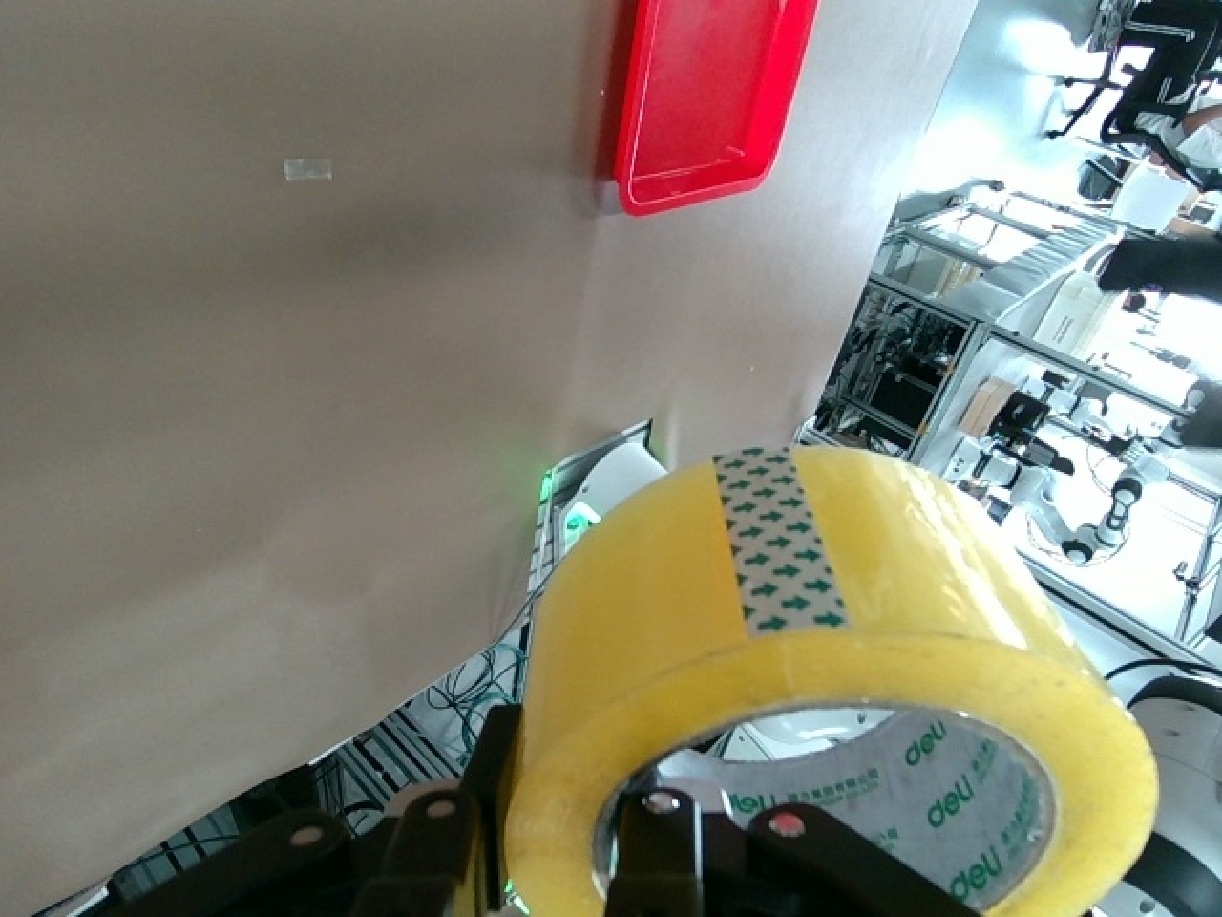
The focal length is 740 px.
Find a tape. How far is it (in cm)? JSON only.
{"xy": [766, 583], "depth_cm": 10.8}
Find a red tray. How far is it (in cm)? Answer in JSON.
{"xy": [715, 65], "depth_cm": 73.8}
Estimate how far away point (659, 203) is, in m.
0.74
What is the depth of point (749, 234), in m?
0.96
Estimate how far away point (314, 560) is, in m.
0.66
